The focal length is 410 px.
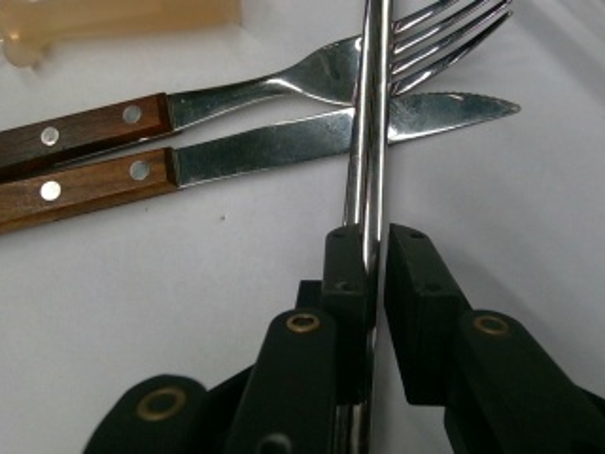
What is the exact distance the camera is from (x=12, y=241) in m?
0.141

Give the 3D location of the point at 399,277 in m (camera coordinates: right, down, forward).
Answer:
(0.020, 0.010, 0.084)

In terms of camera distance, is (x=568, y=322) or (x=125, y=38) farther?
(x=125, y=38)

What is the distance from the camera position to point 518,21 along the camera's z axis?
12.5cm

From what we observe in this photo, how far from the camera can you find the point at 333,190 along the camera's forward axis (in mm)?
123

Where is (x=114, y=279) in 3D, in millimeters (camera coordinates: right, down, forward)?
(-59, 16, 133)

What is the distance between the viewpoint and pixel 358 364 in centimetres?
7.4

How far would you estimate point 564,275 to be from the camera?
0.113 m

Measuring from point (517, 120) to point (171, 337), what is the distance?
0.409ft

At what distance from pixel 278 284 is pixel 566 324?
0.084 metres

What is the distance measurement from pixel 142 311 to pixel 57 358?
0.029m

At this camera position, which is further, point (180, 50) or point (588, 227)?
point (180, 50)

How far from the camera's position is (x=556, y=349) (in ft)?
0.367

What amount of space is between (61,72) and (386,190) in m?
0.119

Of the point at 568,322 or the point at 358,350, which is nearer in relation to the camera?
the point at 358,350

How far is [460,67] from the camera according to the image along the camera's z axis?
12.8 centimetres

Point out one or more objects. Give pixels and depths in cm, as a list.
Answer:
- knife (263, 150): 12.8 cm
- fork (244, 89): 13.2 cm

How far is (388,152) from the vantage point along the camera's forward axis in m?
0.123
